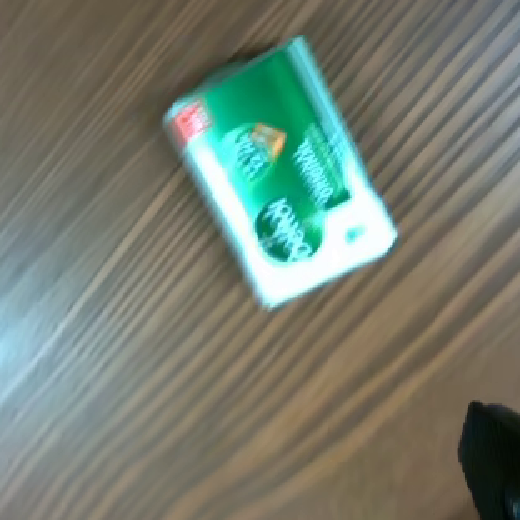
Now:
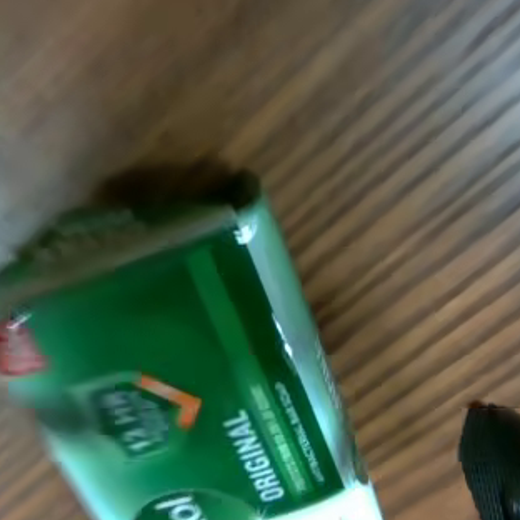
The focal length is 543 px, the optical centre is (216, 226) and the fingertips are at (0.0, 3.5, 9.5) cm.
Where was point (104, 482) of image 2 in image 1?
[240, 196]
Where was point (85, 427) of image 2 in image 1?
[228, 161]
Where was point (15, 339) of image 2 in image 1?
[193, 117]
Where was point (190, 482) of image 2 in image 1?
[284, 188]
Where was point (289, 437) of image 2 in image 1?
[329, 155]
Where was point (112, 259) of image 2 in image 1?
[240, 68]
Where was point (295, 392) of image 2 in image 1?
[330, 129]
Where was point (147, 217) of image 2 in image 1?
[251, 57]
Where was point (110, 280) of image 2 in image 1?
[240, 76]
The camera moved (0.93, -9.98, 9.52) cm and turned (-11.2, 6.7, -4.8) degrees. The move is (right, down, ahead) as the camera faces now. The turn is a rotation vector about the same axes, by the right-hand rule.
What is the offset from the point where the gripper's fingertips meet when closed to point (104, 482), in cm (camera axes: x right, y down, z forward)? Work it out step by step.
Same point in image 1: (240, 196)
Lens distortion: small
With the camera's turn undone = (240, 196) rotated by (11.2, -6.7, 4.8) degrees = (183, 86)
Parallax in y = 86 − 482 = -396 px
Pixels from centre = 86 − 226 = -140 px
Depth = (focal length × move down − pixels from centre × move ahead) / parallax = (543 × (-9.98) − (-140) × 9.52) / (-396) = (-5419.14 − (-1332.8)) / (-396) = -4086.34 / (-396) = 10.3 cm
Right of the camera = (x − centre x) × depth / focal length = (104 − 216) × 10.3 / 543 = -2.1 cm
Down from the camera = (y − centre y) × depth / focal length = (482 − 226) × 10.3 / 543 = 4.9 cm
Offset = (right, down, depth) − fingertips = (-2.1, 4.9, 10.3) − (0.0, 3.5, 9.5) = (-2.1, 1.4, 0.8) cm
Between the fingers? maybe
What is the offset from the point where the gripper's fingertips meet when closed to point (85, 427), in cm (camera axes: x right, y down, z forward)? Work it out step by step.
Same point in image 1: (228, 161)
Lens distortion: small
With the camera's turn undone = (228, 161) rotated by (11.2, -6.7, 4.8) degrees = (174, 47)
Parallax in y = 47 − 427 = -380 px
Pixels from centre = 47 − 226 = -179 px
Depth = (focal length × move down − pixels from centre × move ahead) / parallax = (543 × (-9.98) − (-179) × 9.52) / (-380) = (-5419.14 − (-1704.08)) / (-380) = -3715.06 / (-380) = 9.8 cm
Right of the camera = (x − centre x) × depth / focal length = (85 − 216) × 9.8 / 543 = -2.4 cm
Down from the camera = (y − centre y) × depth / focal length = (427 − 226) × 9.8 / 543 = 3.6 cm
Offset = (right, down, depth) − fingertips = (-2.4, 3.6, 9.8) − (0.0, 3.5, 9.5) = (-2.4, 0.1, 0.3) cm
Between the fingers? maybe
